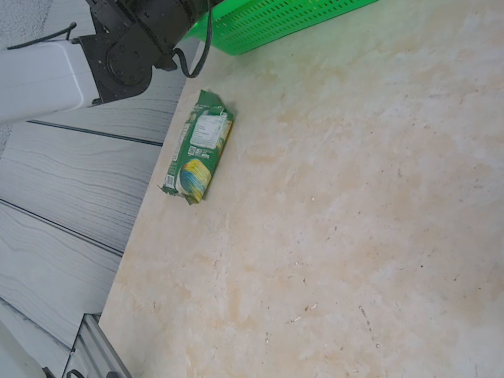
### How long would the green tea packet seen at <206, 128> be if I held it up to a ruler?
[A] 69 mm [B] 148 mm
B

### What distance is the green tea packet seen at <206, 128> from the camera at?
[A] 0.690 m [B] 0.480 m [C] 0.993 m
B

